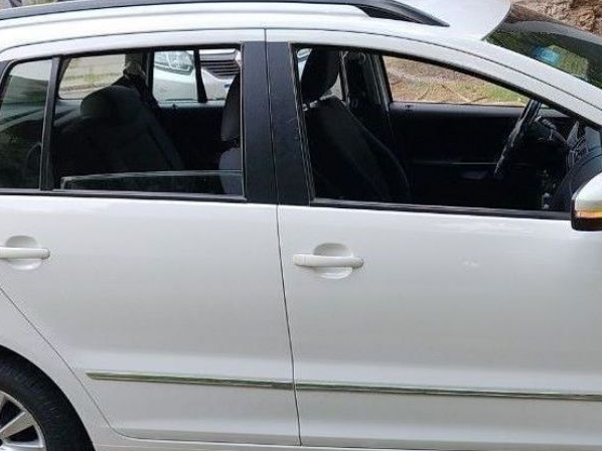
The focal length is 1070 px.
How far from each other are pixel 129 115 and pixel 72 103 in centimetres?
22

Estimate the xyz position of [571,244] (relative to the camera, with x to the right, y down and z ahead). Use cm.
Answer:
(82, 6, 316)

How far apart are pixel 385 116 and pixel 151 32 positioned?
144 cm

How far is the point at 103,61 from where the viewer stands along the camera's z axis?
3.96m

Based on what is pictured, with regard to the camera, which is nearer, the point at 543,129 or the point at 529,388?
the point at 529,388

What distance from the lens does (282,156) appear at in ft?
11.3

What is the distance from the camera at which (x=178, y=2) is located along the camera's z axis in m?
3.76

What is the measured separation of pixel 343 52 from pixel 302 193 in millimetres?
588

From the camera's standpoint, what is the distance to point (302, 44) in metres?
3.53

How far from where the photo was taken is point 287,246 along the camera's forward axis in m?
3.39

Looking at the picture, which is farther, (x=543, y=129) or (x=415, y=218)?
(x=543, y=129)

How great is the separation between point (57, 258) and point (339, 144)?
3.28 ft

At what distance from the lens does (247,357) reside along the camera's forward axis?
3549 mm

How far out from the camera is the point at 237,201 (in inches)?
137

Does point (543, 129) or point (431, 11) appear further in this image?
point (543, 129)

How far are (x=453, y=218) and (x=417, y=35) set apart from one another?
0.62 metres

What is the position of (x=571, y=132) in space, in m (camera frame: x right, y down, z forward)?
(1.08, -0.37, 4.19)

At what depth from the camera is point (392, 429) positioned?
3.51 m

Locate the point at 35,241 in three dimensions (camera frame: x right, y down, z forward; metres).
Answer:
(-0.86, 0.05, 3.64)

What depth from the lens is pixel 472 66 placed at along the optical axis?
3370mm

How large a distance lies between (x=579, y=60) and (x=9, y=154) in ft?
6.53
